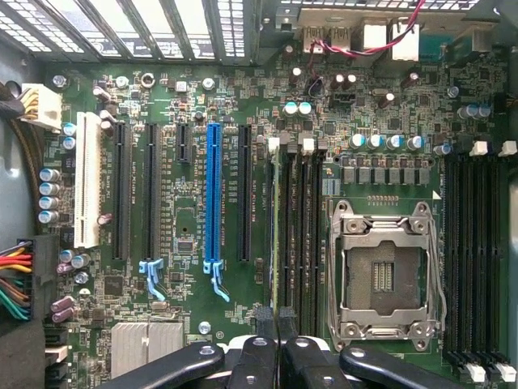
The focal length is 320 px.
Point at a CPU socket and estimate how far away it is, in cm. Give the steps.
Position in the image: (380, 275)
Edges: (385, 340), (387, 216)
Apparent size = sqrt((387 - 385)^2 + (340 - 216)^2) = 124 px
Real size ≈ 8.5 cm
Distance from the camera = focal length * real size / apparent size = 320 * 8.5 / 124 = 21.9 cm
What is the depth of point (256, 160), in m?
0.220
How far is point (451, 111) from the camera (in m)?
0.226
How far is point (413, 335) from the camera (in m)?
0.217
